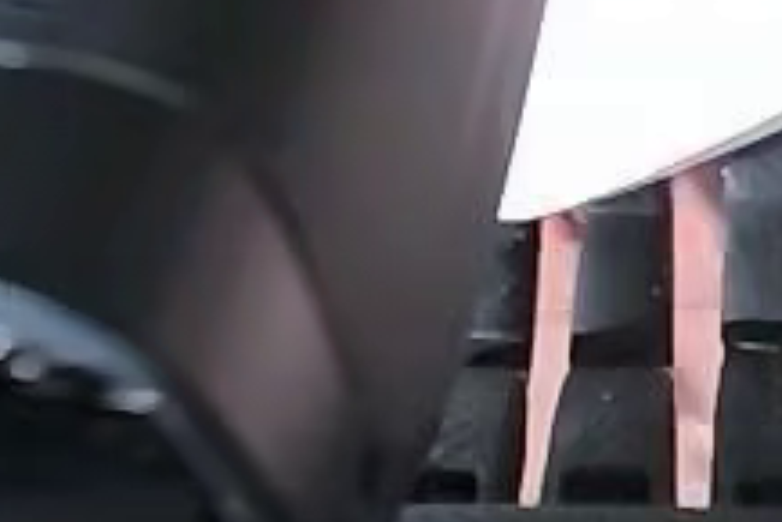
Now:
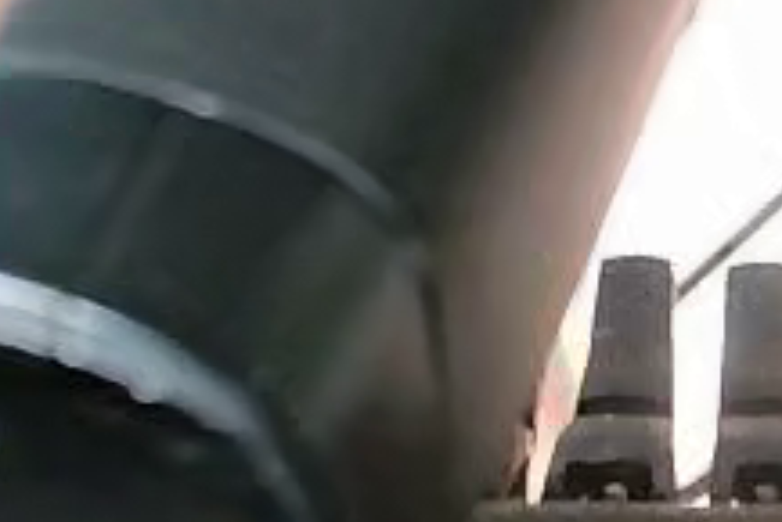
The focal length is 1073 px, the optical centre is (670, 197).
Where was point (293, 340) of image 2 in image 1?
on the gripper
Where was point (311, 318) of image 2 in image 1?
on the gripper
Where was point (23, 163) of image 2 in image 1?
on the gripper
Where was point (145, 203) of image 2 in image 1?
on the gripper
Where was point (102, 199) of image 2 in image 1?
on the gripper
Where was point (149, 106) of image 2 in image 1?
on the gripper
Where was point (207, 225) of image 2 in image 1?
on the gripper
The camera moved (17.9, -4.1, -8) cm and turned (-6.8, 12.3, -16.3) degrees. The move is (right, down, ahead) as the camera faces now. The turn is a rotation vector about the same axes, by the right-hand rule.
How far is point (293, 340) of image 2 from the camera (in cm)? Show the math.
Match in image 1: it moves with the camera, so can't triangulate
Depth by eye ~ 5.2 cm
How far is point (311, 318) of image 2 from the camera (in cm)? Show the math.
Match in image 1: it moves with the camera, so can't triangulate
Depth by eye ~ 5.3 cm
